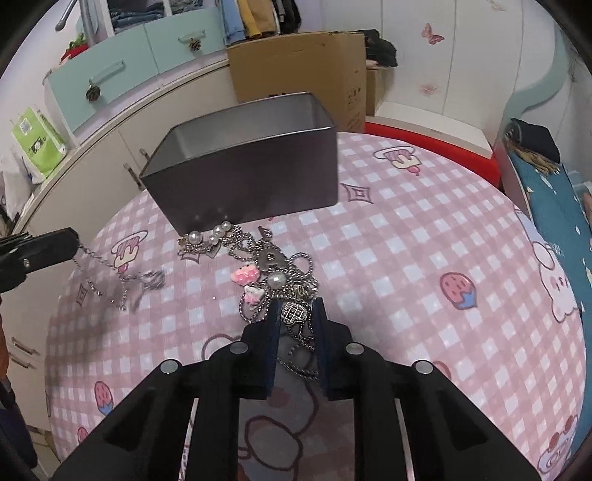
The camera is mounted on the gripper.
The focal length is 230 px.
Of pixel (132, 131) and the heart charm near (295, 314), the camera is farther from pixel (132, 131).
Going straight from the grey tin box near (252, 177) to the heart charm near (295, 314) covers 93mm.
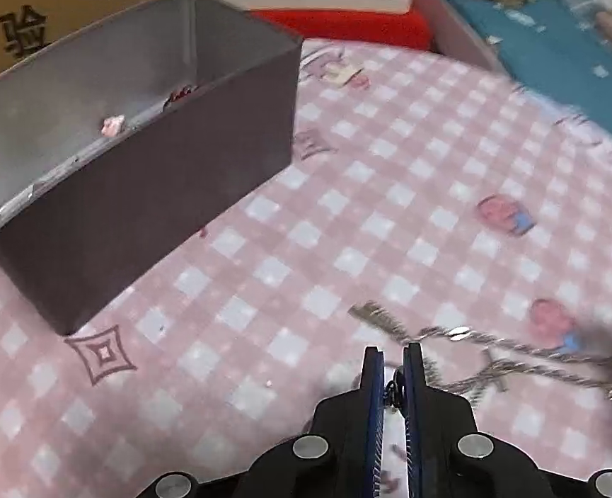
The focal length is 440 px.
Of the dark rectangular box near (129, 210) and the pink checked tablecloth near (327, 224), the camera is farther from the pink checked tablecloth.
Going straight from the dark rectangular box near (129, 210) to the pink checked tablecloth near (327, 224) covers 89mm.
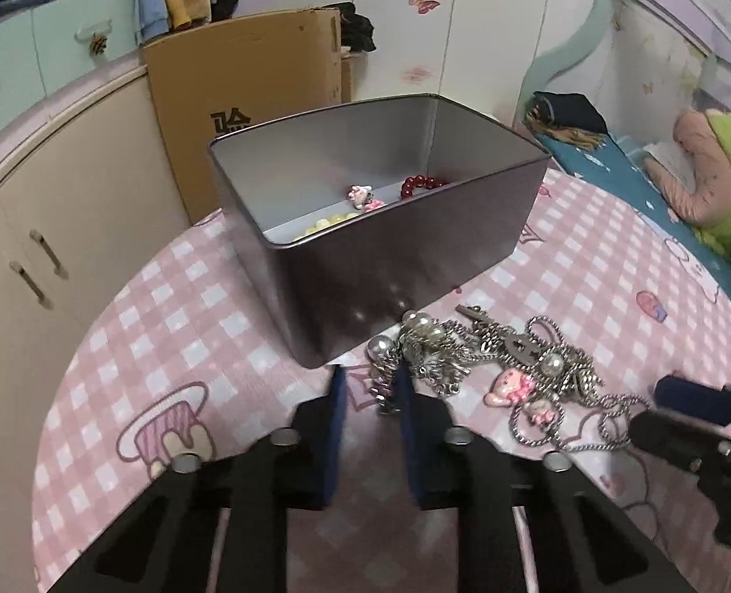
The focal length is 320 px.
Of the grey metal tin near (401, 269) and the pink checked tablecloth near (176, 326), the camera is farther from the pink checked tablecloth.
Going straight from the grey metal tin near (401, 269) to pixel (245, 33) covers 689mm.
